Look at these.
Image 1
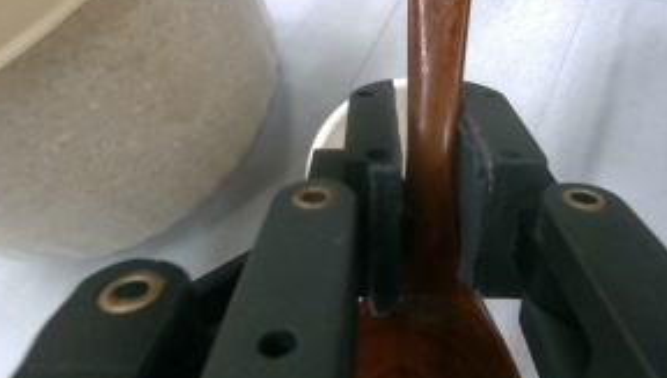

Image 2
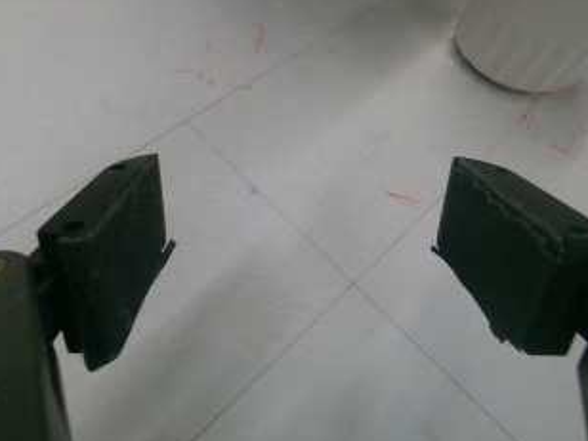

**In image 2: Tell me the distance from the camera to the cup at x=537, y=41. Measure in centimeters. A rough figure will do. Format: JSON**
{"result_cm": 17}

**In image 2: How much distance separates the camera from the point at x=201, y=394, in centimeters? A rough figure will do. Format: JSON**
{"result_cm": 12}

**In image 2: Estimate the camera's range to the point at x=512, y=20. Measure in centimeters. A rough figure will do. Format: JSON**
{"result_cm": 17}

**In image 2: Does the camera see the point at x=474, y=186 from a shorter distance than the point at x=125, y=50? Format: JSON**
{"result": true}

